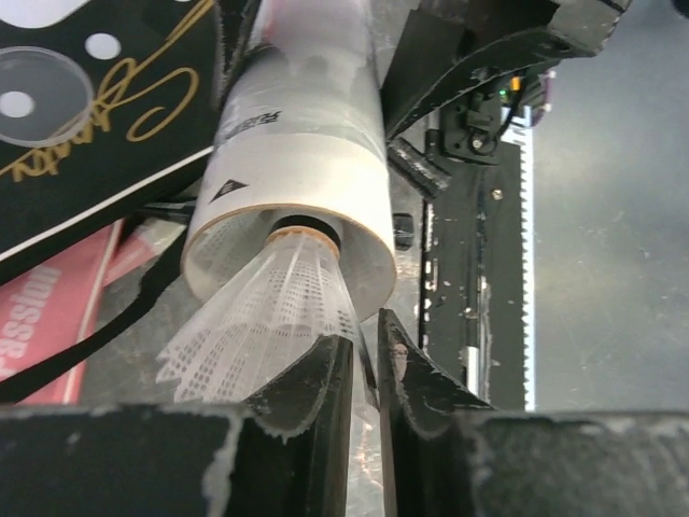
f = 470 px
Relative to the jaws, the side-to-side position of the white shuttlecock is 2.2 cm left.
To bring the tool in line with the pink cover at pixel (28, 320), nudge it left.
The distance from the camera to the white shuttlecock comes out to 12.3 cm.
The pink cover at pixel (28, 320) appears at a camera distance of 27.6 cm.
